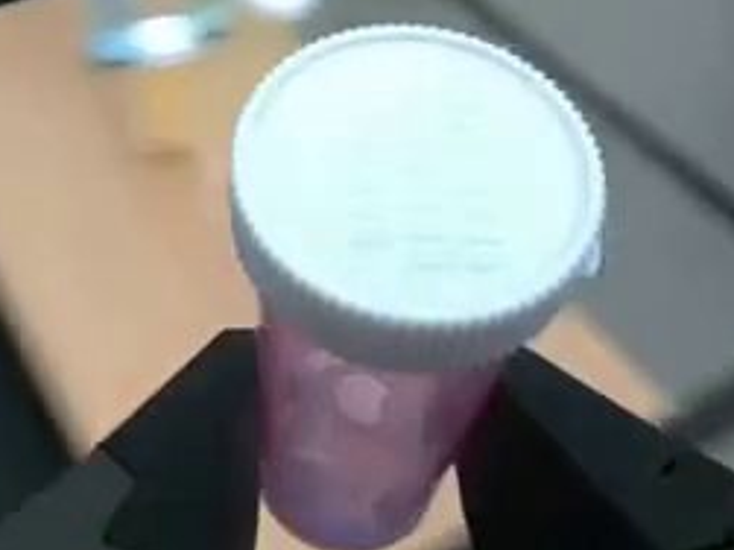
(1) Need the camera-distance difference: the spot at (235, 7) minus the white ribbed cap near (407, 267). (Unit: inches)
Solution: 17.2in
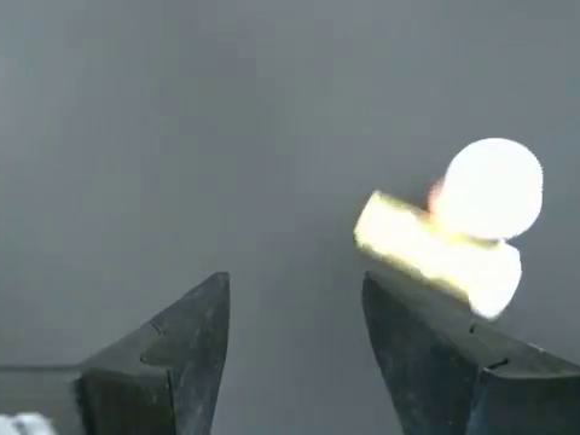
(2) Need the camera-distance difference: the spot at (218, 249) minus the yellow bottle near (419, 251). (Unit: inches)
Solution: 1.6in
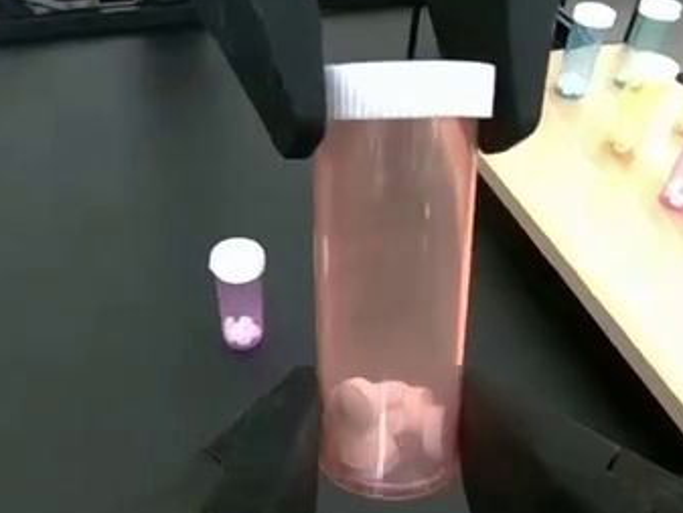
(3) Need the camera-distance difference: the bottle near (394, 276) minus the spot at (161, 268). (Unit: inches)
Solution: -12.2in
